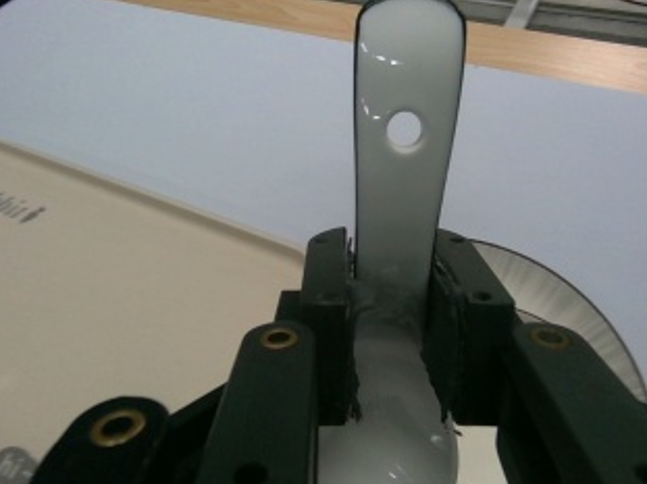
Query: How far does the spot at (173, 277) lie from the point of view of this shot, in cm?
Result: around 31.1 cm
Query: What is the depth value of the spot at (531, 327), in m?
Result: around 0.072 m
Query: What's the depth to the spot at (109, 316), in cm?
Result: around 30.2 cm
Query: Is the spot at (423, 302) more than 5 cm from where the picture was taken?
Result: yes
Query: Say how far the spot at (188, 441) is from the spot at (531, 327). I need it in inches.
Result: around 2.2 in
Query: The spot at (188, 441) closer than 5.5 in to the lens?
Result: yes
